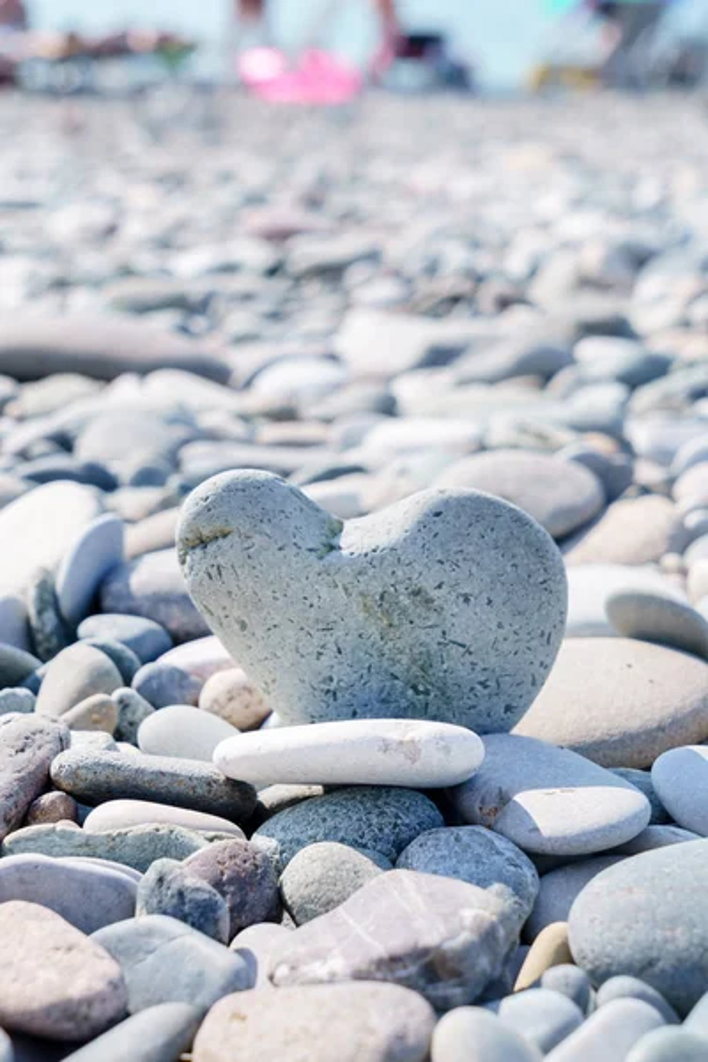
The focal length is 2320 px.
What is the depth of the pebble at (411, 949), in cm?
56.6
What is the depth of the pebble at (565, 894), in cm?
61.0
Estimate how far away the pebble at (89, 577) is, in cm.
82.3
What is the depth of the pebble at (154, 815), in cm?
63.1
